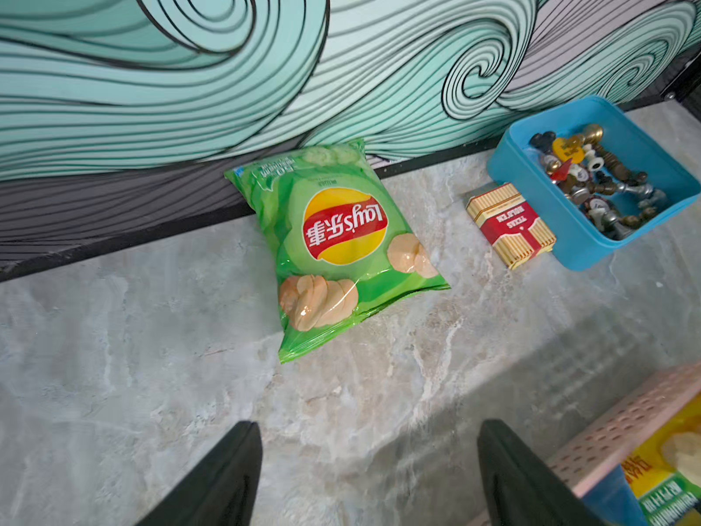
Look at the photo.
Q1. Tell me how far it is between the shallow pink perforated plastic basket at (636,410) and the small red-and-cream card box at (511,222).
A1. 0.204 meters.

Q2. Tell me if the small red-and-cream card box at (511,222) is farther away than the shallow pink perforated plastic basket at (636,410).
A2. Yes.

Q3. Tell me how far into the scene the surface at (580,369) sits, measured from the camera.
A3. 0.291 meters.

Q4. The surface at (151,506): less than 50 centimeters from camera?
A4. Yes.

